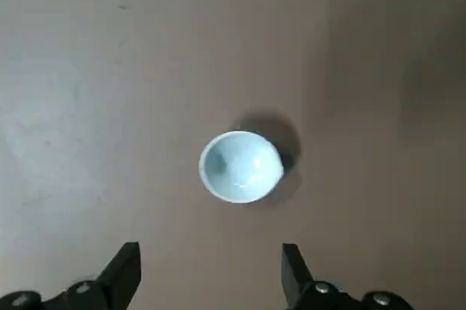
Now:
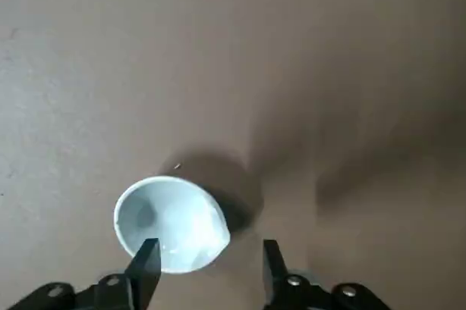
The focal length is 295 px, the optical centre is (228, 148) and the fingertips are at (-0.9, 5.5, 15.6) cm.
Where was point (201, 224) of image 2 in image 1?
[265, 164]
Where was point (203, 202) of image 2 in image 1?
[266, 147]
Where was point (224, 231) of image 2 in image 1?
[280, 168]
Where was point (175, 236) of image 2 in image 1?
[246, 175]
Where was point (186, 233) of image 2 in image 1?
[253, 171]
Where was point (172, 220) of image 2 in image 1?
[244, 162]
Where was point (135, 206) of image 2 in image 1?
[217, 154]
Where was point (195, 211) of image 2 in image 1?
[260, 155]
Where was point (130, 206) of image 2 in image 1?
[214, 154]
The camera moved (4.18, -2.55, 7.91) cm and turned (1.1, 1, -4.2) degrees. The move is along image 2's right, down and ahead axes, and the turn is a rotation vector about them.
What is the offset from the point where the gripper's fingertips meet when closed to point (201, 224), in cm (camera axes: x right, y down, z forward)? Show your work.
Match in image 1: (265, 164)
Lens distortion: small
Corrected for the turn = (265, 164) rotated by (-1.1, -1, 4.2) degrees = (258, 172)
Parallax in x = 258 − 201 = 57 px
Pixels from centre = 258 − 228 = 30 px
Depth = (focal length × move right − pixels from centre × move ahead) / parallax = (295 × 4.18 − 30 × 7.91) / 57 = (1233.1 − 237.3) / 57 = 995.8 / 57 = 17.5 cm
Right of the camera = (x − centre x) × depth / focal length = (201 − 228) × 17.5 / 295 = -1.6 cm
Down from the camera = (y − centre y) × depth / focal length = (224 − 148) × 17.5 / 295 = 4.5 cm
From the fingertips = (right, down, depth) − fingertips = (-1.6, 4.5, 17.5) − (-0.9, 5.5, 15.6) = (-0.7, -1.0, 1.9) cm
Between the fingers? no
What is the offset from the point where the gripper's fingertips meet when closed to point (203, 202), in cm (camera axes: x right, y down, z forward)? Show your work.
Match in image 1: (266, 147)
Lens distortion: small
Corrected for the turn = (266, 147) rotated by (-1.1, -1, 4.2) degrees = (261, 155)
Parallax in x = 261 − 203 = 58 px
Pixels from centre = 261 − 228 = 33 px
Depth = (focal length × move right − pixels from centre × move ahead) / parallax = (295 × 4.18 − 33 × 7.91) / 58 = (1233.1 − 261.03) / 58 = 972.07 / 58 = 16.8 cm
Right of the camera = (x − centre x) × depth / focal length = (203 − 228) × 16.8 / 295 = -1.4 cm
Down from the camera = (y − centre y) × depth / focal length = (202 − 148) × 16.8 / 295 = 3.1 cm
From the fingertips = (right, down, depth) − fingertips = (-1.4, 3.1, 16.8) − (-0.9, 5.5, 15.6) = (-0.5, -2.4, 1.2) cm
Between the fingers? no
